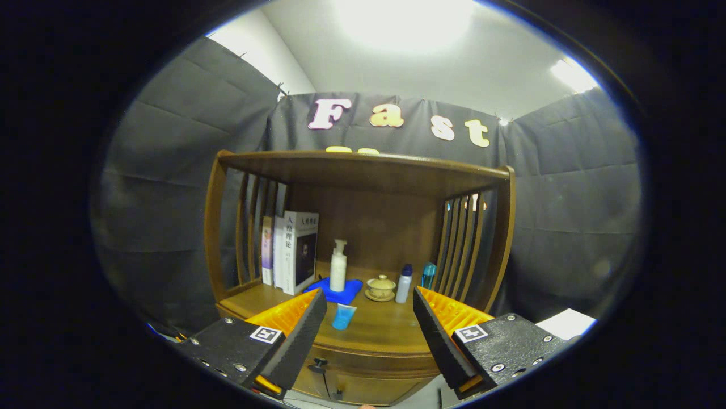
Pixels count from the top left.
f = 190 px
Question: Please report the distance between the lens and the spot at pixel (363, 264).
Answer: ~60.4 cm

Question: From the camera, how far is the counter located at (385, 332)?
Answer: ~32.0 cm

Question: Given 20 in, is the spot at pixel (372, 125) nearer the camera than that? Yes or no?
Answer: no

